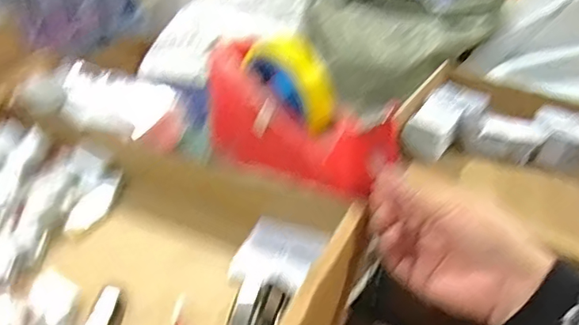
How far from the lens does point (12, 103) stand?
0.50 m

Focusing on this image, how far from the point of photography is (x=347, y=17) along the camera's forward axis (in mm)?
1292

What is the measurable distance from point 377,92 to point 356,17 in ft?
0.67

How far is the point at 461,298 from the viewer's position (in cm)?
32.7

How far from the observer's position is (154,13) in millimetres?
1828

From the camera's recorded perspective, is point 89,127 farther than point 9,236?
Yes

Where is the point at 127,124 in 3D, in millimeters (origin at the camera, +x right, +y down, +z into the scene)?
(-149, -35, 489)

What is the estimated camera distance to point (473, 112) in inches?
30.57

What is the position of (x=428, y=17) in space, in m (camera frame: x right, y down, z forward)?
(0.345, -0.361, 1.307)

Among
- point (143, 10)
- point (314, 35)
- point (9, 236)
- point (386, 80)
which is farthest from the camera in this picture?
point (143, 10)

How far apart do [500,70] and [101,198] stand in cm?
110.6

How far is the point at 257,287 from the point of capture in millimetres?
374

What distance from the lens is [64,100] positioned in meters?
0.51

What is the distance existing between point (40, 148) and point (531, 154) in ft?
2.14

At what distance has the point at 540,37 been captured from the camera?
137.7 centimetres

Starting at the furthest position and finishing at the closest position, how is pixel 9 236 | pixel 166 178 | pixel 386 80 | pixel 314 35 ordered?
pixel 314 35 → pixel 386 80 → pixel 166 178 → pixel 9 236

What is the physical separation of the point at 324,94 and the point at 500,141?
453mm

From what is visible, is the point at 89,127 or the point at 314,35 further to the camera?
the point at 314,35

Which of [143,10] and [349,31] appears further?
[143,10]

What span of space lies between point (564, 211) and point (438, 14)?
0.78m

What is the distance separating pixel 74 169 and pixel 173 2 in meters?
1.50

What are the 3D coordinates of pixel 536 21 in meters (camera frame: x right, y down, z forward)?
(0.637, -0.363, 1.357)

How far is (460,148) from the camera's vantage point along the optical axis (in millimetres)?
771
